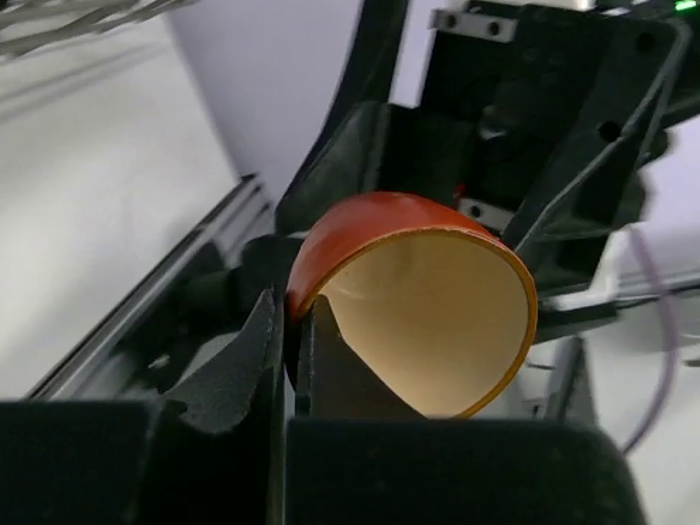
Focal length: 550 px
Find the distance between the surface at (477, 157) and the surface at (394, 7). Report lengths in inches. Roughly 3.0 in.
What's the z-distance of the surface at (477, 157) from the camera in inches? Roughly 9.9 in.
is the camera less than 0.6 in away from the surface at (340, 496)
Reply YES or NO. NO.
Check whether the distance from the camera to the surface at (584, 304) exceeds 30 in. Reply YES or NO. NO.
is the surface at (378, 96) nearer to camera compared to the surface at (199, 398)
Reply YES or NO. NO.
Estimate the distance that separates the surface at (340, 496) and the surface at (584, 304). Report lengths in inches. Roughly 20.8 in.
camera to the surface at (261, 360) longer than camera to the surface at (394, 7)? Reply YES or NO. NO.
